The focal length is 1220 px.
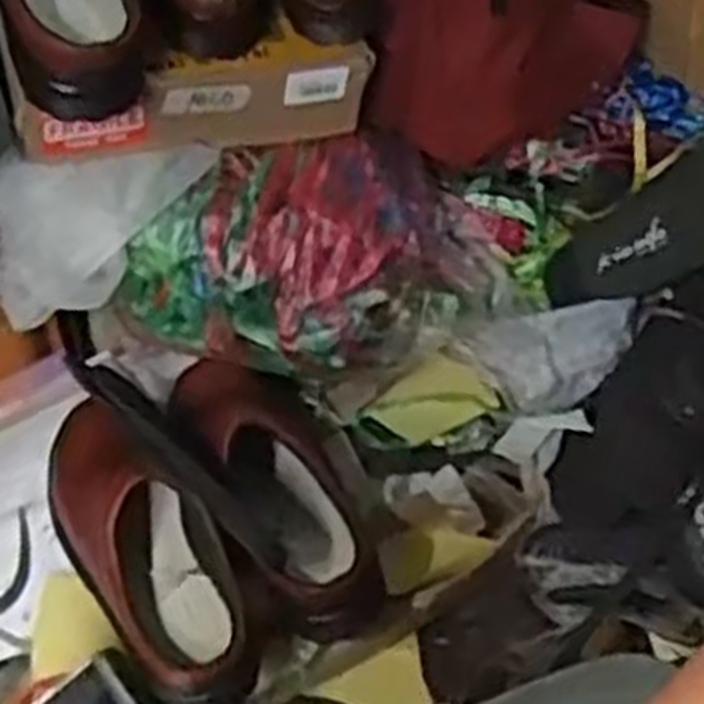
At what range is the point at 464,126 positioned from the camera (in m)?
1.006

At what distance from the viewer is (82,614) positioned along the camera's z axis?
2.997 ft

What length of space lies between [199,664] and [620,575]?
30.7cm

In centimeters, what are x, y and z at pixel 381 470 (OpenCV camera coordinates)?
(2.4, 9.3, 97.2)

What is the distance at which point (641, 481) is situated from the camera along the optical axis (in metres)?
0.940

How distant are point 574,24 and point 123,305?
0.417 metres

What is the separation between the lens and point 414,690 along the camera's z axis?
3.232 feet

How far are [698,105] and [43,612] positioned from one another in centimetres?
65.2

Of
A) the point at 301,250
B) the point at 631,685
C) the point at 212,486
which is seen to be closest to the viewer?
the point at 631,685

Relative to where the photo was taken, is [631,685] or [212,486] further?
[212,486]

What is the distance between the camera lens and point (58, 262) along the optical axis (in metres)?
0.888

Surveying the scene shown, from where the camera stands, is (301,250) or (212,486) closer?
(212,486)

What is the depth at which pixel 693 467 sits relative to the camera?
0.937 m

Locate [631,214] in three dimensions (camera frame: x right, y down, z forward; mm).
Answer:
(231, -114, 993)

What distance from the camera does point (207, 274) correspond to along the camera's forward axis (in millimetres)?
907

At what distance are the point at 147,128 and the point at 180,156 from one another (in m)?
0.035

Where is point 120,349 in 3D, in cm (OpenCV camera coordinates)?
(-19.9, -0.3, 106.1)

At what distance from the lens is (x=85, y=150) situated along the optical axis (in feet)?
2.832

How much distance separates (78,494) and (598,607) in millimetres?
390

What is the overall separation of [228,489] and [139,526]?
85mm

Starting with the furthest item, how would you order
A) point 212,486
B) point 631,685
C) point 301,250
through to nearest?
point 301,250
point 212,486
point 631,685

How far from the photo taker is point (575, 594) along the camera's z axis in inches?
35.64
